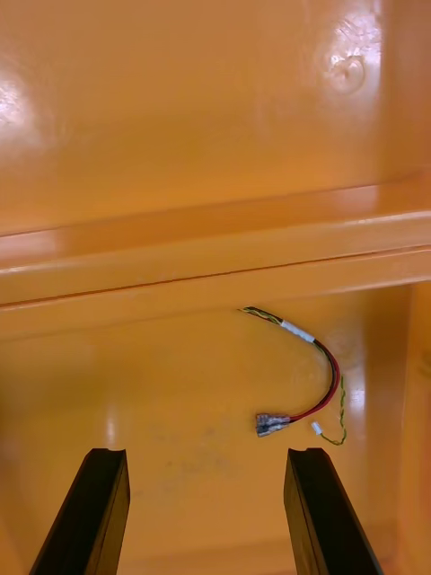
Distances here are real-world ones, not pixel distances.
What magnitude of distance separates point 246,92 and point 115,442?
23.2 cm

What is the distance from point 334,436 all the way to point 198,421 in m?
0.099

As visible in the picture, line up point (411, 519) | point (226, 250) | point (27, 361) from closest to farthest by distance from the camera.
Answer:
point (226, 250), point (27, 361), point (411, 519)

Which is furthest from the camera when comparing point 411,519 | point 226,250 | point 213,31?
point 411,519

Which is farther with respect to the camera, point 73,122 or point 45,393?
point 45,393

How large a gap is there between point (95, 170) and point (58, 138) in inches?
0.92

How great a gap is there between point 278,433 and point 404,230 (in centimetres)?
16.8

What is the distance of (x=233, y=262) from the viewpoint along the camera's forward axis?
14.1 centimetres

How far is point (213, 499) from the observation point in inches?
10.43

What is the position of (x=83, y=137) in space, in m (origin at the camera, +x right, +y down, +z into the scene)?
(-0.064, -0.077, 0.182)

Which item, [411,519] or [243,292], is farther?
[411,519]

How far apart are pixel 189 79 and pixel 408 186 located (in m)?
0.127

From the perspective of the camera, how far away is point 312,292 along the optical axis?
0.146m

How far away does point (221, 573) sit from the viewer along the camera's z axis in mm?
292

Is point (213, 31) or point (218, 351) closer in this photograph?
point (213, 31)

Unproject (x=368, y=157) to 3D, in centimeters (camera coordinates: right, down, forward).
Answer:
(8.8, -7.1, 19.2)

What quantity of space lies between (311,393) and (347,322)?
0.181 feet

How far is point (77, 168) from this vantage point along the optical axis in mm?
186

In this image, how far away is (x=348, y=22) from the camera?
171mm

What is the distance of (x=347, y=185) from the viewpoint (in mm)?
196

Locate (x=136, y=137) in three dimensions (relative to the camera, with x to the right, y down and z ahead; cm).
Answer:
(-3.7, -7.8, 18.3)

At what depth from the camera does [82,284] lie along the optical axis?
0.462ft

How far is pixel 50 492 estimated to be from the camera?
255 millimetres
